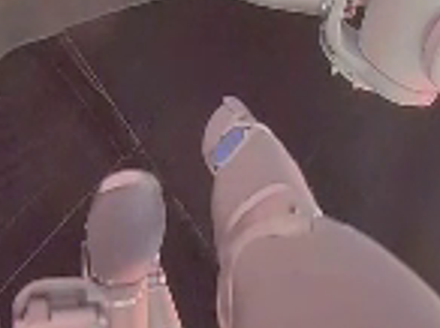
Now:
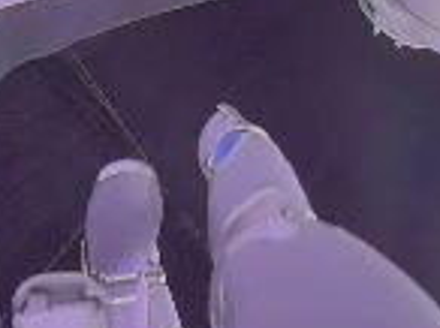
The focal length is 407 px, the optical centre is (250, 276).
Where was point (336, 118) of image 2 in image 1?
[326, 107]
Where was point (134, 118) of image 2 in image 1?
[126, 102]
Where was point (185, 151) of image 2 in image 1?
[181, 139]
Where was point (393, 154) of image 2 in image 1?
[382, 144]
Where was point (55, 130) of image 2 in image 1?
[49, 113]
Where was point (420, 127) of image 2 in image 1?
[410, 118]
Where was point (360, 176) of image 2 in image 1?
[349, 164]
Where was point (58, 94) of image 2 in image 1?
[53, 77]
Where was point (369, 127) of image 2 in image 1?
[359, 117]
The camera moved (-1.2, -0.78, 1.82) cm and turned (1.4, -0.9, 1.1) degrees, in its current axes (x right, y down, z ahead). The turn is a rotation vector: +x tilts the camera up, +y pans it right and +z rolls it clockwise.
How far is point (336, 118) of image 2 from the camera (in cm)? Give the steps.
Same point in image 1: (326, 107)
Lens distortion: too large to triangulate
Estimated depth ≈ 106.6 cm
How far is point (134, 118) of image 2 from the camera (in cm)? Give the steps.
Same point in image 1: (126, 102)
Lens distortion: too large to triangulate
Estimated depth ≈ 103.4 cm
